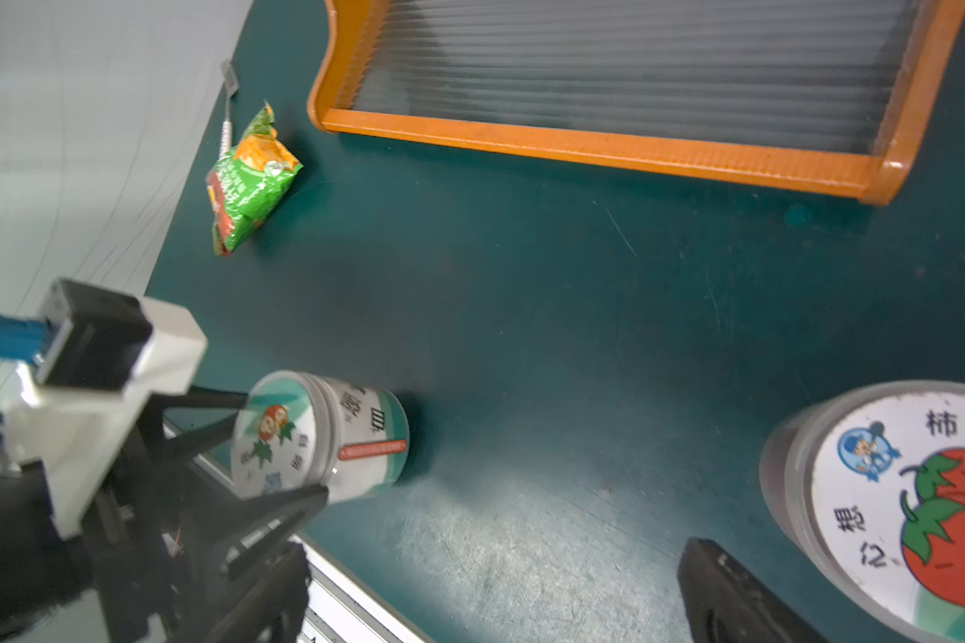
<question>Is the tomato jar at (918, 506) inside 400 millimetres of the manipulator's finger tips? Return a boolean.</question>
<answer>True</answer>
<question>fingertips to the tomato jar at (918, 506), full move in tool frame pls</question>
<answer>Right 151 millimetres, then down 24 millimetres, then forward 40 millimetres</answer>
